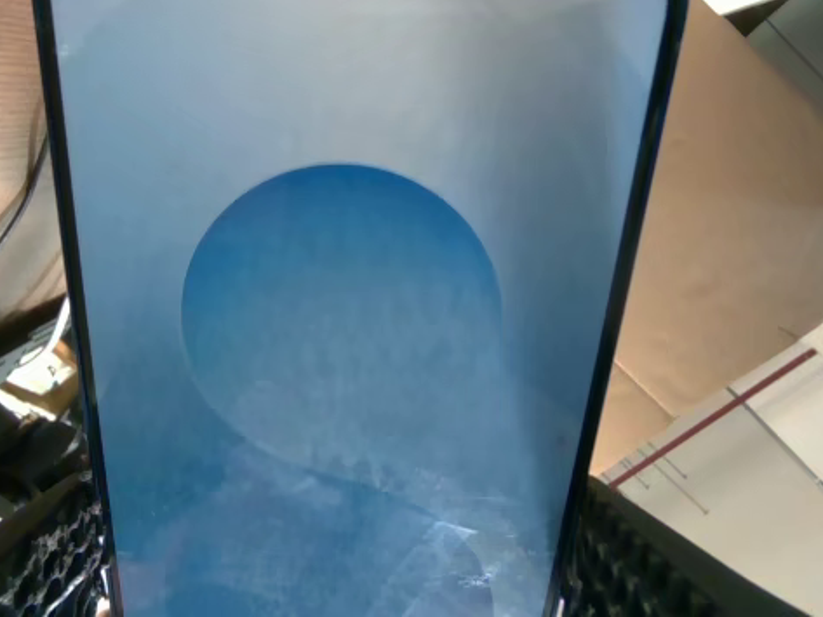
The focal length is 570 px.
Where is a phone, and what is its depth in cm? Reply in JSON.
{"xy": [354, 159], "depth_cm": 6.7}
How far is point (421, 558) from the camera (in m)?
0.086
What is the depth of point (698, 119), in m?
0.756
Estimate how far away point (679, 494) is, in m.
2.506
